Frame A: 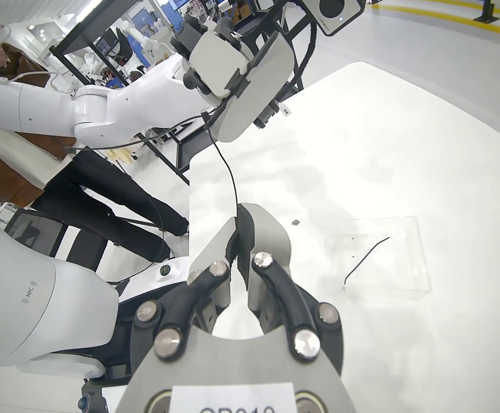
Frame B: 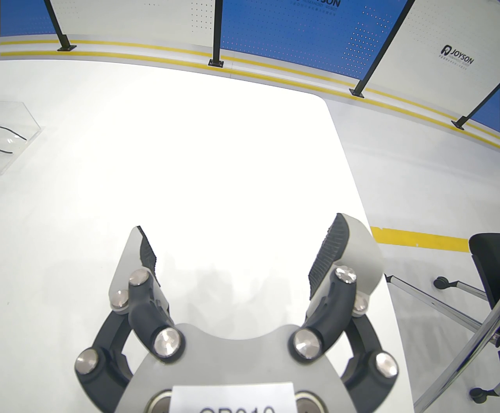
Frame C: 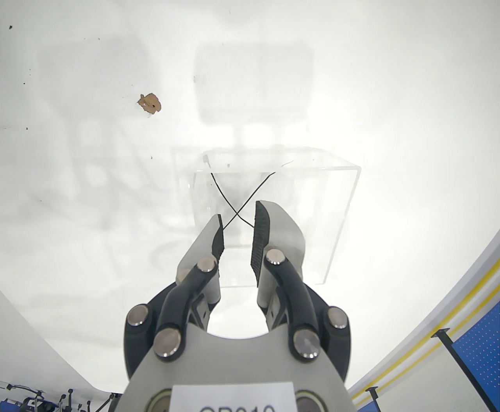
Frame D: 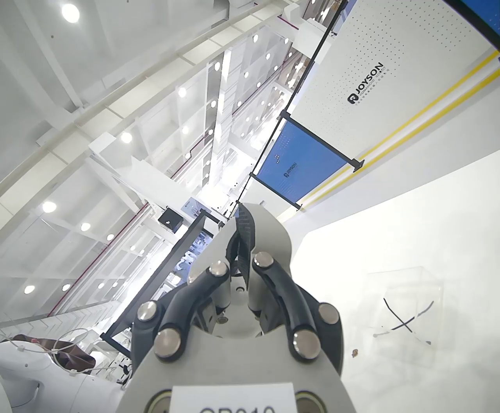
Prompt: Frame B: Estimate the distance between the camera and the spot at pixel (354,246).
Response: 77 mm.

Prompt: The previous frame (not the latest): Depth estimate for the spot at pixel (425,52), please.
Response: Approximately 103 mm.

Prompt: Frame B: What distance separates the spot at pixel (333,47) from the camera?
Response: Roughly 1598 mm from the viewpoint.

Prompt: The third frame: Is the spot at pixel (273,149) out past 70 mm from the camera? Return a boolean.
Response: True

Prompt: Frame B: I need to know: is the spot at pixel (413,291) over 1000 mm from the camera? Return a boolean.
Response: False

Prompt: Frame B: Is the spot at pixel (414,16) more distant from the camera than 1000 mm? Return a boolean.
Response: True

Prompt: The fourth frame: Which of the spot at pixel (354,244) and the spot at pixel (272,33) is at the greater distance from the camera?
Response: The more distant is the spot at pixel (272,33).

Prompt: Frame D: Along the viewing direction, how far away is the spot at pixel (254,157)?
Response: It's about 5130 mm away.

